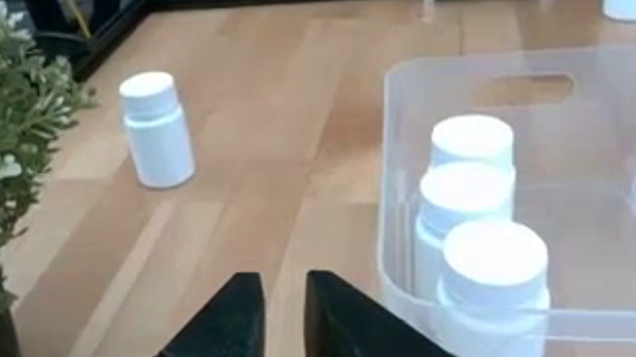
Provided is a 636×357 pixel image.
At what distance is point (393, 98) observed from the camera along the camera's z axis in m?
0.37

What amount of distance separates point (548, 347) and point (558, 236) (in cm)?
12.4

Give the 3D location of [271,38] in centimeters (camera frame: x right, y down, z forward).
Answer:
(-4.9, -14.0, 67.0)

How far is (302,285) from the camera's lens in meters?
0.36

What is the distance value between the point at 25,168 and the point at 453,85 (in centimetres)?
24.1

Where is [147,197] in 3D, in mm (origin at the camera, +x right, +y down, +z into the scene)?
(-117, 13, 447)

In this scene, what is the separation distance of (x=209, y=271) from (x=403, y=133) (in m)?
0.13

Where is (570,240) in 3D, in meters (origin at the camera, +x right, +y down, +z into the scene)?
(0.132, 0.033, 0.381)

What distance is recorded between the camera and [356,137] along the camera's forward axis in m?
0.49

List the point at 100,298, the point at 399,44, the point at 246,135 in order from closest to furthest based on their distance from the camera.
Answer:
the point at 100,298 → the point at 246,135 → the point at 399,44

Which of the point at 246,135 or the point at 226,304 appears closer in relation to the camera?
the point at 226,304

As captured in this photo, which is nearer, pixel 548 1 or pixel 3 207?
pixel 3 207

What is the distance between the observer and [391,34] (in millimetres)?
648

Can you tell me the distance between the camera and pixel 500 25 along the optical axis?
2.103 ft

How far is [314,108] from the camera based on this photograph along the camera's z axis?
536 millimetres

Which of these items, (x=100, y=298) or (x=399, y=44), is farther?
(x=399, y=44)

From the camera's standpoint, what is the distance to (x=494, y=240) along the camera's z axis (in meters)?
0.27

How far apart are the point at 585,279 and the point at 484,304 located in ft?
0.40

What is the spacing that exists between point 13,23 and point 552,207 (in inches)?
12.12

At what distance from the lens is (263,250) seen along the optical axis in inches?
15.39

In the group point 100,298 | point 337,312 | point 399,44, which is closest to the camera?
point 337,312

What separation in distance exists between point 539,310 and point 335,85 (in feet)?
1.14

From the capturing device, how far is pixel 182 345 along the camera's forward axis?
2.98 inches
